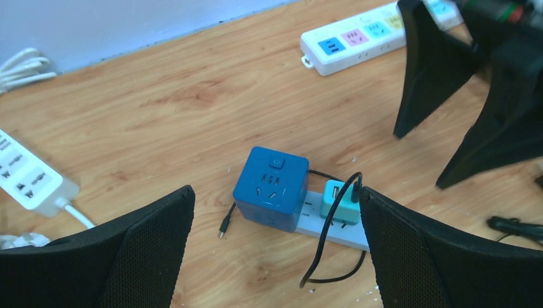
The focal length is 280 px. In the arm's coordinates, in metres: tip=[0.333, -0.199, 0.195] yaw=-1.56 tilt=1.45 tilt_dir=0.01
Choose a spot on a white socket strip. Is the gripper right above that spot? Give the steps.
White socket strip: pixel (342, 44)
Going straight down, the gripper lands at: (284, 264)
Gap right in the picture ≈ 0.091 m
Gap up in the picture ≈ 0.316 m
Picture right, in the arm's axes = (cos(yaw), sin(yaw)) = (cos(-1.56), sin(-1.56)) = (0.011, -1.000)
Picture up, in the arm's axes = (-sin(yaw), cos(yaw)) = (1.000, 0.011)
Move = gap right * picture right + gap up * picture up = 0.091 * (0.011, -1.000) + 0.316 * (1.000, 0.011) = (0.317, -0.088) m
New position = tip + move = (0.333, -0.199) + (0.317, -0.088) = (0.650, -0.287) m
Distance to move = sqrt(0.317^2 + (-0.088)^2) = 0.329 m
Lined up (within 0.02 m)? 0.329 >= 0.02, so no
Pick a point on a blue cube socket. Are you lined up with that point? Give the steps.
Blue cube socket: pixel (270, 190)
Going straight down, the gripper lands at: (284, 264)
Gap right in the picture ≈ -0.011 m
Gap up in the picture ≈ 0.045 m
Picture right, in the arm's axes = (cos(yaw), sin(yaw)) = (cos(-1.56), sin(-1.56)) = (0.011, -1.000)
Picture up, in the arm's axes = (-sin(yaw), cos(yaw)) = (1.000, 0.011)
Move = gap right * picture right + gap up * picture up = -0.011 * (0.011, -1.000) + 0.045 * (1.000, 0.011) = (0.045, 0.011) m
New position = tip + move = (0.333, -0.199) + (0.045, 0.011) = (0.378, -0.188) m
Distance to move = sqrt(0.045^2 + 0.011^2) = 0.046 m
Lined up (within 0.02 m)? 0.046 >= 0.02, so no
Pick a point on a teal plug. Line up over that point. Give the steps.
Teal plug: pixel (348, 212)
Going straight down, the gripper lands at: (284, 264)
Gap right in the picture ≈ 0.060 m
Gap up in the picture ≈ 0.032 m
Picture right, in the arm's axes = (cos(yaw), sin(yaw)) = (cos(-1.56), sin(-1.56)) = (0.011, -1.000)
Picture up, in the arm's axes = (-sin(yaw), cos(yaw)) = (1.000, 0.011)
Move = gap right * picture right + gap up * picture up = 0.060 * (0.011, -1.000) + 0.032 * (1.000, 0.011) = (0.033, -0.060) m
New position = tip + move = (0.333, -0.199) + (0.033, -0.060) = (0.366, -0.259) m
Distance to move = sqrt(0.033^2 + (-0.060)^2) = 0.068 m
Already lined up (within 0.02 m)? 0.068 >= 0.02, so no
